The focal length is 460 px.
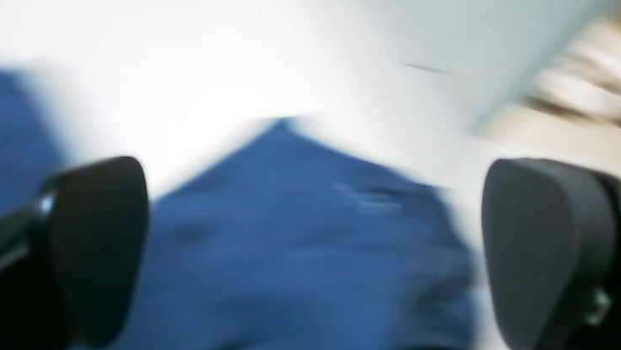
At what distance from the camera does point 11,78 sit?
0.902 ft

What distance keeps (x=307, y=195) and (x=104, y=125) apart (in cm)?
13.4

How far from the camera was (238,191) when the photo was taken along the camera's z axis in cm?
29.5

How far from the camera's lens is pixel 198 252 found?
23.1 centimetres

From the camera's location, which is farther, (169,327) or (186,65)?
(186,65)

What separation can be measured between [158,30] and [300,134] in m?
0.13

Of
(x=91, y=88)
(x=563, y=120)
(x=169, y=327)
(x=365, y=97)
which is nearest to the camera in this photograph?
(x=169, y=327)

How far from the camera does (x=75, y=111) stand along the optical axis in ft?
0.92

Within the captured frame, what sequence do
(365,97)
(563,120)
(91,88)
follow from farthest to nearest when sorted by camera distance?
(563,120) > (365,97) > (91,88)

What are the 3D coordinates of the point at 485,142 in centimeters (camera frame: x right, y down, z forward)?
(17.7, -3.2, 46.8)

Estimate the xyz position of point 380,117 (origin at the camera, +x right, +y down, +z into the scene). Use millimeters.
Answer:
(62, -50, 413)

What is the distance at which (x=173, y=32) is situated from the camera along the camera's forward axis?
0.36m

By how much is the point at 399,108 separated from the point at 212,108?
184mm

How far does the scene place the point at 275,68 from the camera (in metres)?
0.39

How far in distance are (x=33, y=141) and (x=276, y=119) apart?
0.16 m

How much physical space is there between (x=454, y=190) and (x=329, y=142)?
0.12 m

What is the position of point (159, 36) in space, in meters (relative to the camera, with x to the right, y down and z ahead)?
(-0.110, -0.101, 0.348)

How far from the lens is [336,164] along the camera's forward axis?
34.3 cm

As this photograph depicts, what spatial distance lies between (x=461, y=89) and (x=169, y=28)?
0.29 m

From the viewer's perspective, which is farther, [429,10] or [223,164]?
[429,10]

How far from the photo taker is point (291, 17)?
1.435 feet

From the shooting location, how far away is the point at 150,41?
34.1cm

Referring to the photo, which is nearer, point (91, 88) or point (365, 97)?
point (91, 88)
